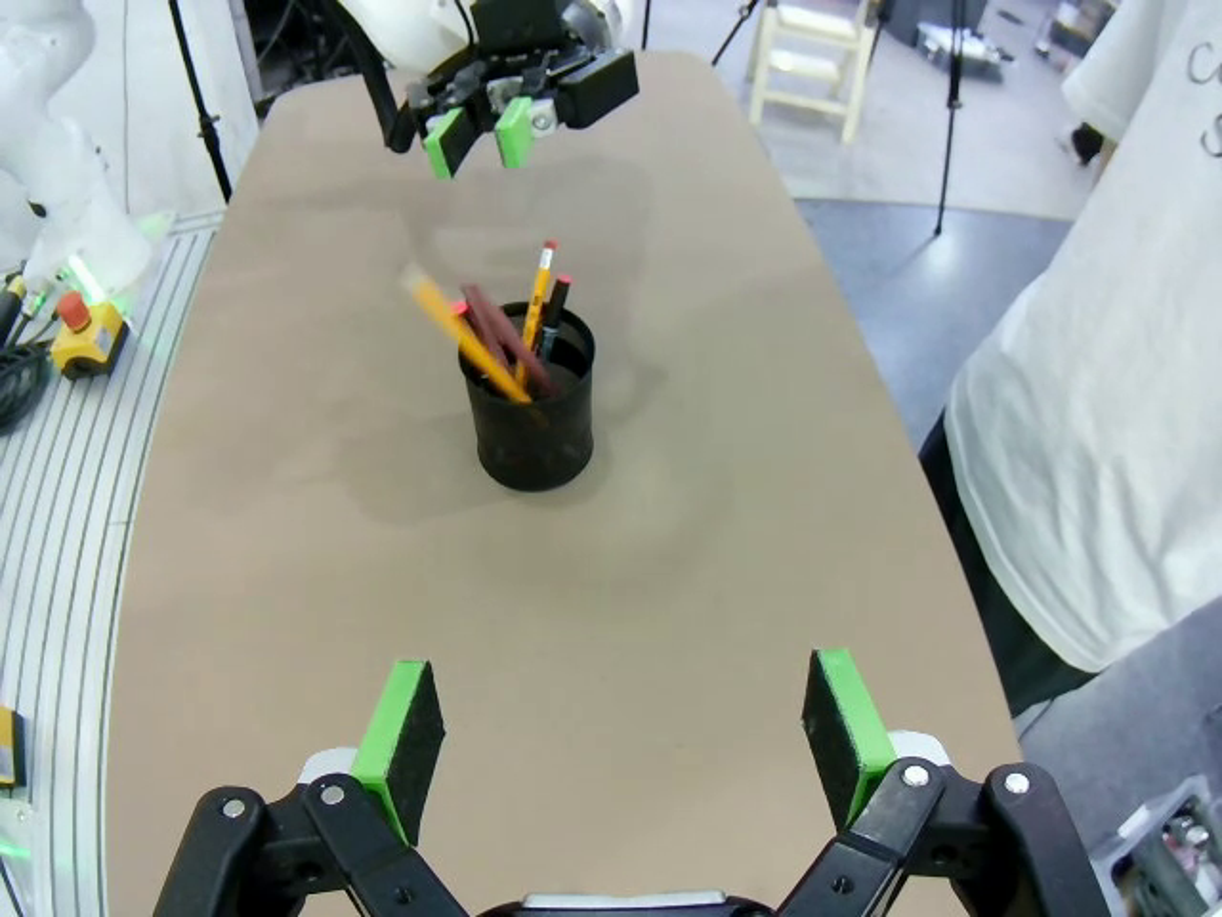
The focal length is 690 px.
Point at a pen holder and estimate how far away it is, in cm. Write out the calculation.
Location: (537, 447)
Endpoints: (474, 417), (590, 394)
Span in pixels = √((590 − 474)² + (417 − 394)²) = 118 px
Physical span ≈ 7.4 cm
Distance = focal length × physical span / span in pixels = 690 × 7.4 / 118 = 43.3 cm
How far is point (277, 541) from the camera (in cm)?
44.2
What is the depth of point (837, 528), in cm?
46.4
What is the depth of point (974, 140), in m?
2.601
